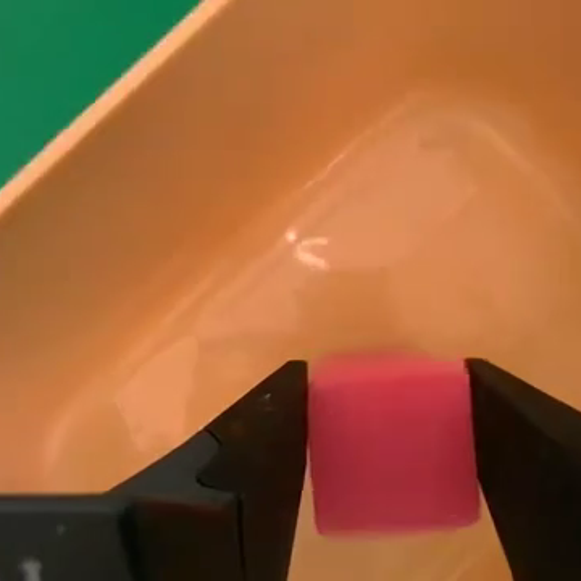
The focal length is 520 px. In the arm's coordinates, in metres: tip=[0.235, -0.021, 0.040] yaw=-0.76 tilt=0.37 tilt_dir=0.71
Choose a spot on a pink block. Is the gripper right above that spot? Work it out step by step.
Pink block: at (388, 444)
Where the gripper would land: (380, 386)
Offset right in the image: about -0.001 m
Offset up in the image: about -0.008 m
Image right, in the arm's axes = (cos(yaw), sin(yaw)) = (cos(-0.76), sin(-0.76)) = (0.725, -0.689)
Image up, in the arm's axes = (-sin(yaw), cos(yaw)) = (0.689, 0.725)
Move = offset right * image right + offset up * image up = -0.001 * (0.725, -0.689) + (-0.008) * (0.689, 0.725) = (-0.006, -0.005) m
New position = tip + move = (0.235, -0.021) + (-0.006, -0.005) = (0.229, -0.026) m
Distance to move = sqrt((-0.006)^2 + (-0.005)^2) = 0.008 m
Lined up (within 0.02 m)? 0.008 < 0.02, so yes
